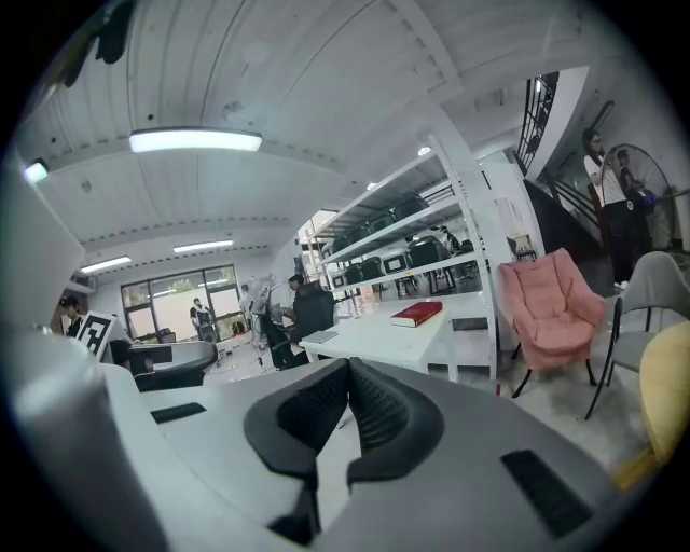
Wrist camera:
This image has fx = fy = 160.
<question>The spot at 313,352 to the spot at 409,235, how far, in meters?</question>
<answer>About 1.72 m</answer>
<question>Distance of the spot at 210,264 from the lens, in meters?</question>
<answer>About 4.06 m</answer>
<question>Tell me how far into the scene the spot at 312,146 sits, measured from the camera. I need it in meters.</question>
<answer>About 1.87 m</answer>
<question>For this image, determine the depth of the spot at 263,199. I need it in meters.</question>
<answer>About 2.71 m</answer>
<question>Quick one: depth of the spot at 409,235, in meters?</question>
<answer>About 1.96 m</answer>
